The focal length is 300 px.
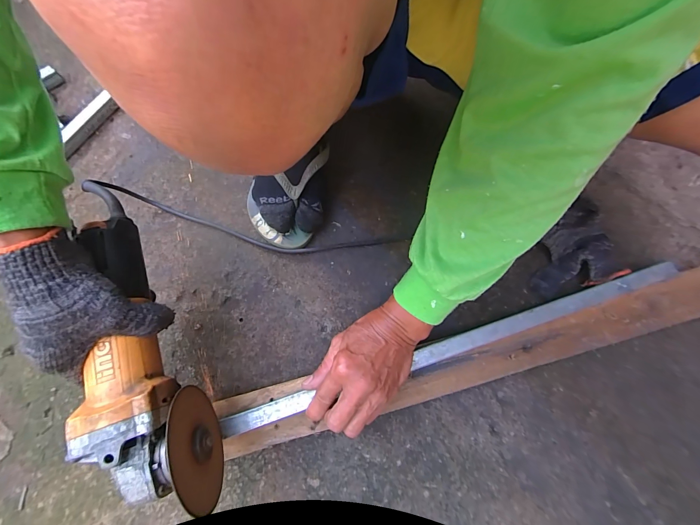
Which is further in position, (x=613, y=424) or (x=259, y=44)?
(x=613, y=424)

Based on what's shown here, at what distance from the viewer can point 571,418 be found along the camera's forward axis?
0.350 meters

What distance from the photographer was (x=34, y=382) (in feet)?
1.178

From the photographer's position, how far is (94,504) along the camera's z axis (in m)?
0.320

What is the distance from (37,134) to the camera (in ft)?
0.793

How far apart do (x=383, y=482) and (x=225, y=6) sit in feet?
1.335

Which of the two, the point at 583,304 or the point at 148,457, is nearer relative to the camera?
the point at 148,457

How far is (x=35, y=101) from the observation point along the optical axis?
24.2 centimetres

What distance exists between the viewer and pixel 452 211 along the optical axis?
0.254 m

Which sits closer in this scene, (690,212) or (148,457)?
(148,457)

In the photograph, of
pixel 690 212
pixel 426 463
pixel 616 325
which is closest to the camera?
pixel 426 463

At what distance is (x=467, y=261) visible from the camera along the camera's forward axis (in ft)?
0.813

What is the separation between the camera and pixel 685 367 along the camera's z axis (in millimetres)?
382

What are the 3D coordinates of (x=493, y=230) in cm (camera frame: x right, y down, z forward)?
(11.2, -2.5, 23.1)

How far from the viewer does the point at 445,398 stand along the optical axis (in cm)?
35.8

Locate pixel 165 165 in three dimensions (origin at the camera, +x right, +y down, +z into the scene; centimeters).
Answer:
(-29.0, -15.3, 46.6)

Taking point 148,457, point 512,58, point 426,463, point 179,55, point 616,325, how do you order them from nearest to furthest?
1. point 179,55
2. point 512,58
3. point 148,457
4. point 426,463
5. point 616,325

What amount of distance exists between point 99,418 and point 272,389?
15.8cm

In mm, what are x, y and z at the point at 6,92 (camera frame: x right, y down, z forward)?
(-259, -128, 224)

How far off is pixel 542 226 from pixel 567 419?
0.273 metres

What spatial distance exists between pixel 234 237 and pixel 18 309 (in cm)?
23.2

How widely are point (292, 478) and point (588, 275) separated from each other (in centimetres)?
44.1

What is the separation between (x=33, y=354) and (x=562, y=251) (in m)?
0.585
